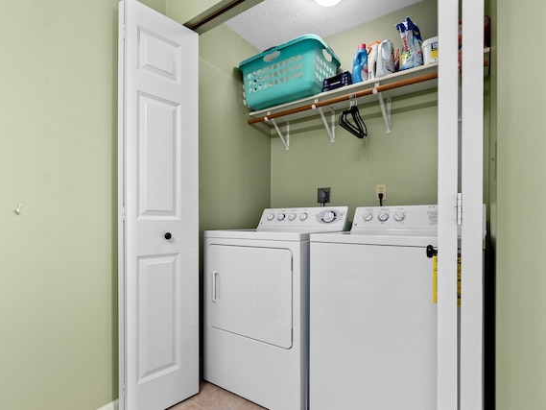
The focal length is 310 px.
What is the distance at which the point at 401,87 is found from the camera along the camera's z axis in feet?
6.44

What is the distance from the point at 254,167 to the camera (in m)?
2.62

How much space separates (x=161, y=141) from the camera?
1705 mm

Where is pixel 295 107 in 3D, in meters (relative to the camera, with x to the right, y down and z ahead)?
(0.17, -0.75, 2.34)

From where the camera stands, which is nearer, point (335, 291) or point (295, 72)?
point (335, 291)

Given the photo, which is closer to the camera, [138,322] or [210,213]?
[138,322]

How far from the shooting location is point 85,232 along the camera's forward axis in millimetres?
1512

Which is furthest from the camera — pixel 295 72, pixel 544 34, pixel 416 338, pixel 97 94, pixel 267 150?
pixel 267 150

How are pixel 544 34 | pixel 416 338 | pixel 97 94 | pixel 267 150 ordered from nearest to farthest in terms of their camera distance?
pixel 544 34, pixel 416 338, pixel 97 94, pixel 267 150

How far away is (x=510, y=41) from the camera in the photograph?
928 mm

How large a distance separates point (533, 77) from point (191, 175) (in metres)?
1.59

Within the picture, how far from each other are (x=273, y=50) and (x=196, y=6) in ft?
2.01

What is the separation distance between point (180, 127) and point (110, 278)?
0.92 meters

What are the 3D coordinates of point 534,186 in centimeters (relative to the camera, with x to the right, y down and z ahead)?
(71, -5, 82)

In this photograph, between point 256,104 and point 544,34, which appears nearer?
point 544,34

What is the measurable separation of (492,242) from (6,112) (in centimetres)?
214

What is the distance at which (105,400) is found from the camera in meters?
1.58

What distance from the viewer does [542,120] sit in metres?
0.81

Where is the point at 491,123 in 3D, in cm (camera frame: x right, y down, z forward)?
(95, -35, 132)

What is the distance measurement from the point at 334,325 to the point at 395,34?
6.69ft

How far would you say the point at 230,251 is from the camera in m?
1.89

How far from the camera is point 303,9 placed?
2.16 meters

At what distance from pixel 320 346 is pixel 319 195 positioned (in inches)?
47.9
